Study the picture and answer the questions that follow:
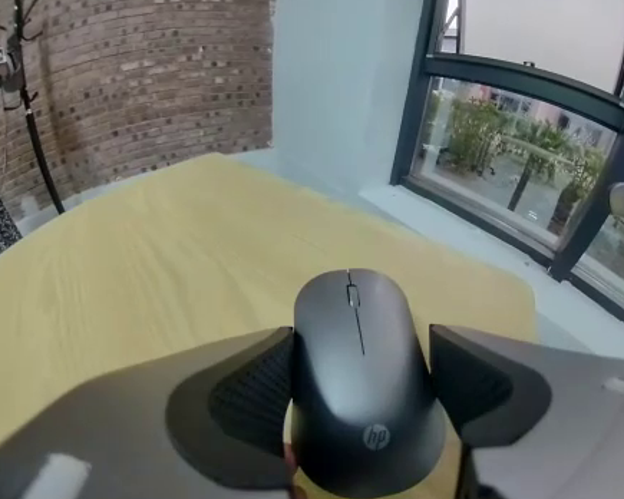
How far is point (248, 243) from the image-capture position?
226 mm

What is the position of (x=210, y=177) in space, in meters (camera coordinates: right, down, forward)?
(-0.176, -0.118, 0.351)

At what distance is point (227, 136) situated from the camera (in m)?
1.538

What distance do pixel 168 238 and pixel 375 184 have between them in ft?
3.359

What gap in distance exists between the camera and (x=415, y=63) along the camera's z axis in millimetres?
692

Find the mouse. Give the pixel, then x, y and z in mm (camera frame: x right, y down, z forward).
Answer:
(365, 373), at (18, 47, 75)

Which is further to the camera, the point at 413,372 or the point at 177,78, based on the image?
the point at 177,78

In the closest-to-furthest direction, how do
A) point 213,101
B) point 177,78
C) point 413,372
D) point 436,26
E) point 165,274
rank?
point 413,372
point 165,274
point 436,26
point 177,78
point 213,101

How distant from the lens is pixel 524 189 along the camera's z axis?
0.660m

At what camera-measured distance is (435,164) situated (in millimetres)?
1005

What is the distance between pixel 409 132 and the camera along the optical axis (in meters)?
0.922

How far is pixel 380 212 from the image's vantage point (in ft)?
3.150

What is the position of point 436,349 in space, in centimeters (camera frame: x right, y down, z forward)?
(4.9, 4.3, 7.7)

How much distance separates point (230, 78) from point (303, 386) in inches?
72.30

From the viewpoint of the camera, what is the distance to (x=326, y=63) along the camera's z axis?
0.868 m

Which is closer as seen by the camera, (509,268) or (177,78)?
(509,268)

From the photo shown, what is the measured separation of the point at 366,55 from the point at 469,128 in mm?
611

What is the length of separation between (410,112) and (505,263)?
0.828 meters
